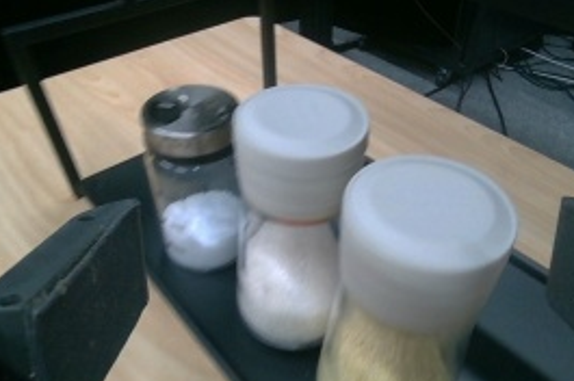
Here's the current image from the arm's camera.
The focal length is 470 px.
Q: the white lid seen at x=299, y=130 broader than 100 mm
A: nope
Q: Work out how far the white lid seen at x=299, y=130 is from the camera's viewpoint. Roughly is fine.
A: About 6 in.
